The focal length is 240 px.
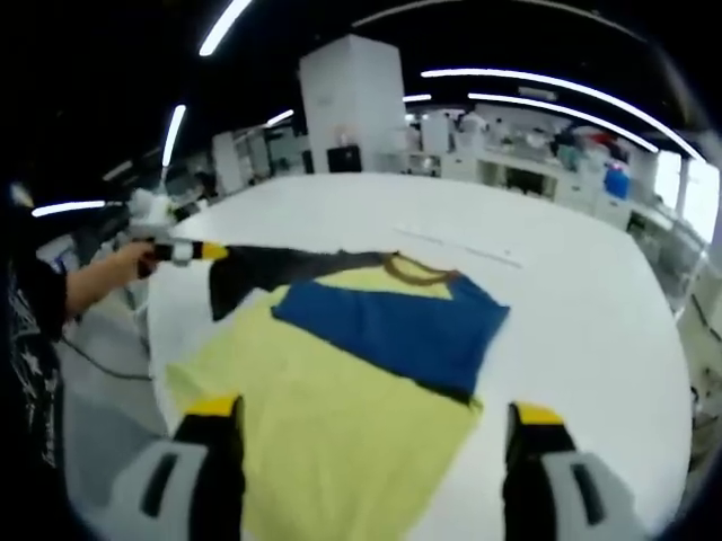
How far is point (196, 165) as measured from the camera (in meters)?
3.50

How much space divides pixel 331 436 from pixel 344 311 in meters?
0.18

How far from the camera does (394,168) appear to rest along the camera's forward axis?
2528 mm

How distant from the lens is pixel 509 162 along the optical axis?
1.71 meters

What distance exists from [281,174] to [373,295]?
544.5 cm

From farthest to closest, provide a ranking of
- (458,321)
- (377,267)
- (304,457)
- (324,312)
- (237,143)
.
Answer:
(237,143) > (377,267) > (324,312) > (458,321) > (304,457)

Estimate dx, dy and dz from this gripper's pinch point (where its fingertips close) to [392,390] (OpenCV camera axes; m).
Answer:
(0.012, 0.049, 0.100)

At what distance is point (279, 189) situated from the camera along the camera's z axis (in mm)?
1212

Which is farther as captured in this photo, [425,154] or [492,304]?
[425,154]

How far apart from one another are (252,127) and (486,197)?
18.346 feet

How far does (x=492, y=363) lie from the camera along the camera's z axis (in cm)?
23.7

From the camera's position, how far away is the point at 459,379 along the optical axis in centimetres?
21.8

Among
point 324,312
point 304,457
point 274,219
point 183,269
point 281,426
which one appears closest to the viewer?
point 304,457

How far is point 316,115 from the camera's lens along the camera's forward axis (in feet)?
6.88

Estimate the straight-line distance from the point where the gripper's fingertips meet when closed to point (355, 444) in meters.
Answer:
0.11

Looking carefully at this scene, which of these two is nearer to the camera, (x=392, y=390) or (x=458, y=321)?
(x=392, y=390)

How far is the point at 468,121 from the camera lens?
9.054 feet

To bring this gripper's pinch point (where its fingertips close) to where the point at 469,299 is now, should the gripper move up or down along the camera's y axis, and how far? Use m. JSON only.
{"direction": "up", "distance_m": 0.041}

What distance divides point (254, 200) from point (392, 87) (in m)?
2.35

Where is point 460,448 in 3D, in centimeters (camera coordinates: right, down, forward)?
(8.3, 14.5, 16.9)

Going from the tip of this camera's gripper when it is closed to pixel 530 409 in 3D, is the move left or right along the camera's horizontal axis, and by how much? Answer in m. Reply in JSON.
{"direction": "right", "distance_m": 0.059}

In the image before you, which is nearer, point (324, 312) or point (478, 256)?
point (324, 312)

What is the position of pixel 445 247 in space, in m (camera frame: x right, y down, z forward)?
(0.152, -0.085, 0.457)

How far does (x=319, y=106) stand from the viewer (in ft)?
6.62

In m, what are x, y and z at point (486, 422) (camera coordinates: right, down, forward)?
(0.114, 0.129, 0.184)

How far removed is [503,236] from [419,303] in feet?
1.06

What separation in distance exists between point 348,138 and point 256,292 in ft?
7.85
